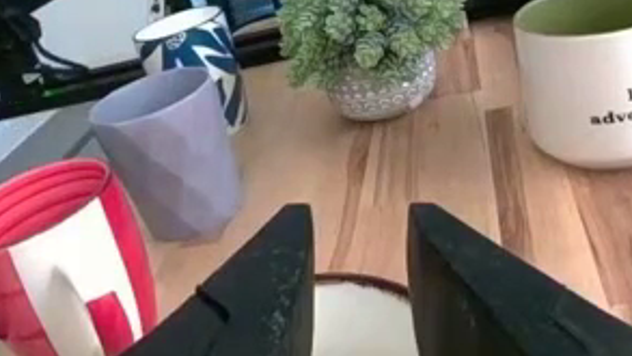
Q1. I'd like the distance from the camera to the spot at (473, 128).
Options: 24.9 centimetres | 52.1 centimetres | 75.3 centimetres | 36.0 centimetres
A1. 52.1 centimetres

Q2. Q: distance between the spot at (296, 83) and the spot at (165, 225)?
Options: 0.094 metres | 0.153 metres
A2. 0.153 metres

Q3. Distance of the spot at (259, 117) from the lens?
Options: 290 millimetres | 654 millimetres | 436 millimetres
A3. 654 millimetres

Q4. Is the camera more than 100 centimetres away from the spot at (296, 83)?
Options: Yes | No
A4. No

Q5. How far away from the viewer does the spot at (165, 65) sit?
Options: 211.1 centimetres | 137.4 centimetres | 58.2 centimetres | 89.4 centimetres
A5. 58.2 centimetres

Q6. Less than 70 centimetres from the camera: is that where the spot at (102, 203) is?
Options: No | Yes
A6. Yes

